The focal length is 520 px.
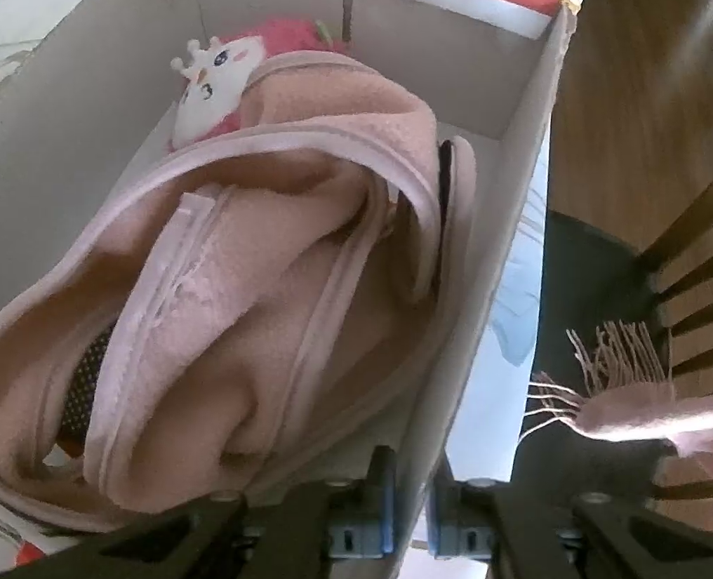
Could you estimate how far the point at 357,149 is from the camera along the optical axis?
0.454 ft

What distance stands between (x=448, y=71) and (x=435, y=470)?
22.3 centimetres

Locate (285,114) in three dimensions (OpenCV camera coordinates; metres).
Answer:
(-0.023, -0.055, 0.156)

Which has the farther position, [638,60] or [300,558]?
[638,60]

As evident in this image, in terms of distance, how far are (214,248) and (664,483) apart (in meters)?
0.60

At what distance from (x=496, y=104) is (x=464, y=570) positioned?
0.787ft

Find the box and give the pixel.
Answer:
(480, 278)

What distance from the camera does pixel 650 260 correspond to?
628 millimetres

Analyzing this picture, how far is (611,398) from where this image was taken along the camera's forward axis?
520mm

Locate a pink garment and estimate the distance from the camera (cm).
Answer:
(253, 293), 14.1 cm

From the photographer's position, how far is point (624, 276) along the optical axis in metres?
0.62

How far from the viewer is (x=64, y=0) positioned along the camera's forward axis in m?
0.38

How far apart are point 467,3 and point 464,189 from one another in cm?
12.1

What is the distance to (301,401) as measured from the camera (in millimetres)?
157

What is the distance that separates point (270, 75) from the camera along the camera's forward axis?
6.35 inches

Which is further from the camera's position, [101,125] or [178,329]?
[101,125]

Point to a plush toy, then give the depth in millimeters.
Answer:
[213,81], 222 millimeters

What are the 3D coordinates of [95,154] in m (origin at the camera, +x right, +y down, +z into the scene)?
(-0.146, -0.077, 0.258)

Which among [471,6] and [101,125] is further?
[101,125]

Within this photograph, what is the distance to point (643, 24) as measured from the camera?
61.31 inches
